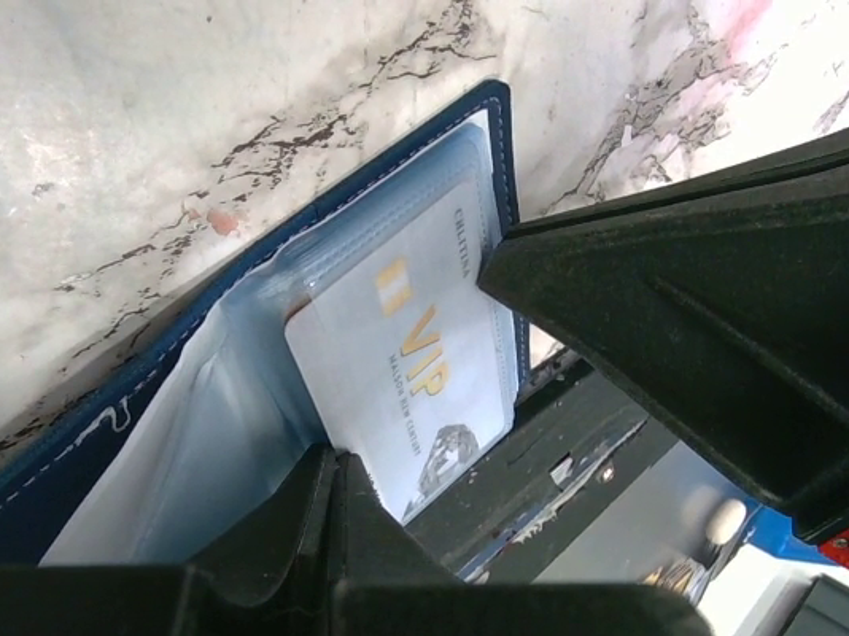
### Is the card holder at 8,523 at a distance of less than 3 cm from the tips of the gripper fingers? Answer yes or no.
No

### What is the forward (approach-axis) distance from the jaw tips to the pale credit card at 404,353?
Approx. 0.7 in

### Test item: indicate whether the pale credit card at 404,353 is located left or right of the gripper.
Right

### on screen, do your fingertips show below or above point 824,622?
Above

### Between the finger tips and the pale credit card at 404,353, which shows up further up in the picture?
The pale credit card at 404,353

